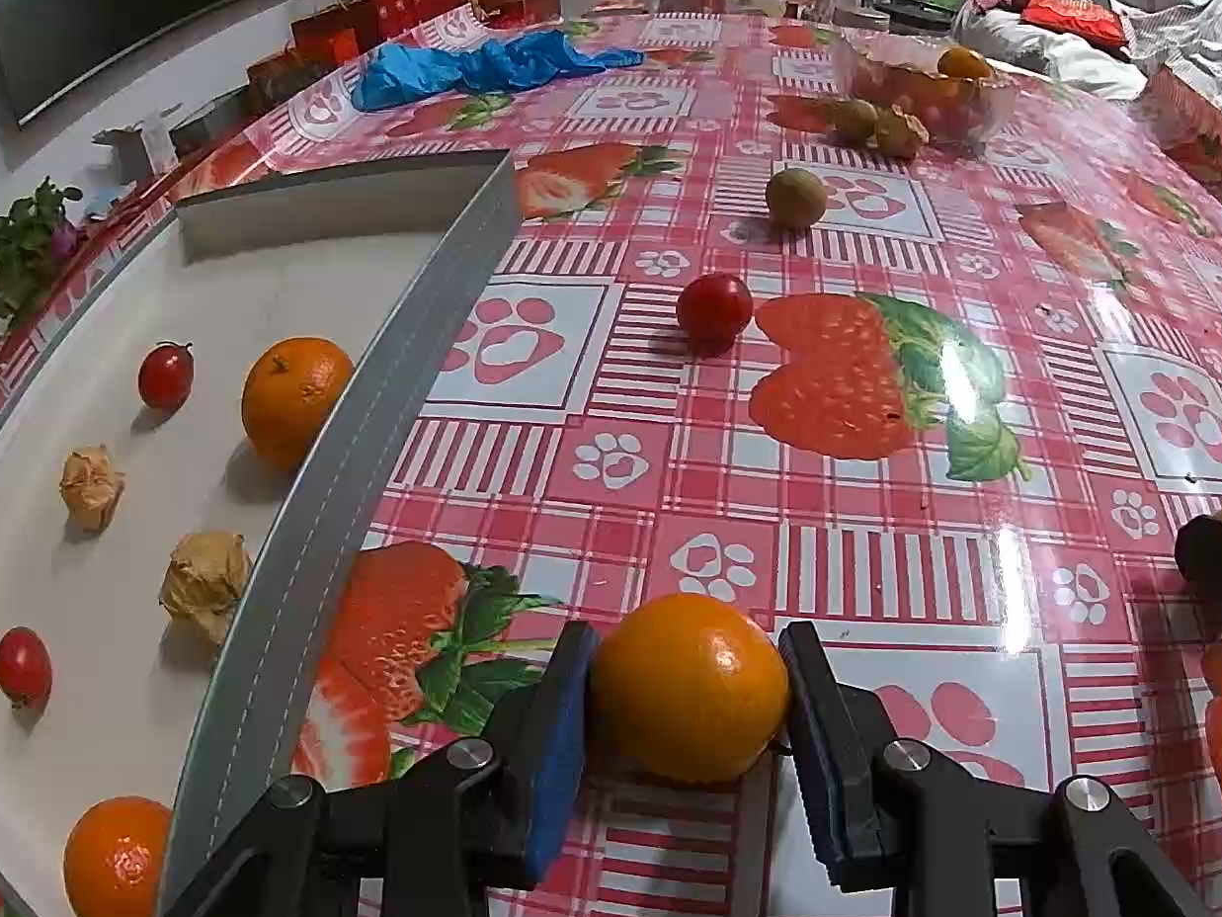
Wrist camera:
[request] Between the cherry tomato at (714,309) and the grey tray at (327,500), which is nearer the lens?
[reply] Should be the grey tray.
[request] Width of the orange at (690,688) please. [cm]
[reply] I'd estimate 3.4 cm.
[request] closest to cam between the brown fruit at (796,196) and the orange at (690,688)?
[reply] the orange
